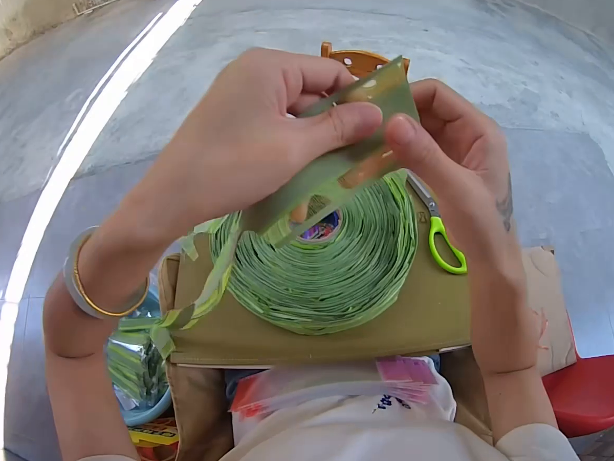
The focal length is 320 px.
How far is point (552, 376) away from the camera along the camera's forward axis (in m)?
0.485

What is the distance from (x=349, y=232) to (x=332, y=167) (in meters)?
0.290

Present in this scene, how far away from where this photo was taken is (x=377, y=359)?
0.413 metres

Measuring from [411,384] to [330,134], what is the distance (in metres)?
0.345

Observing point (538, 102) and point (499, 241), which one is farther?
point (538, 102)

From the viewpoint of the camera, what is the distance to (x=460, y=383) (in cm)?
44.8

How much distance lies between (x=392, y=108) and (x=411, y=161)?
0.094 ft

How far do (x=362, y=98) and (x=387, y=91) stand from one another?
1.3cm

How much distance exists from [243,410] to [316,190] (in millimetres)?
345

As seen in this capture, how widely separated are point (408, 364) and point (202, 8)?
9.493 feet

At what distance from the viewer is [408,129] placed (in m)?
0.138

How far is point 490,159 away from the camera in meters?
0.146

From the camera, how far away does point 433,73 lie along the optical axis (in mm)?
1547

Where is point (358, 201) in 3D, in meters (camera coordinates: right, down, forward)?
(0.075, -0.043, 0.468)

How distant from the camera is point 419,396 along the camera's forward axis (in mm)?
349

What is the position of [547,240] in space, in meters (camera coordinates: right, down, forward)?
(0.956, 0.031, 1.021)

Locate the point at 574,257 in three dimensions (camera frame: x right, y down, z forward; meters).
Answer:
(1.045, 0.096, 0.930)

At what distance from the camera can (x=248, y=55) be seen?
0.123 m

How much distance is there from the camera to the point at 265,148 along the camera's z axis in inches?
4.86
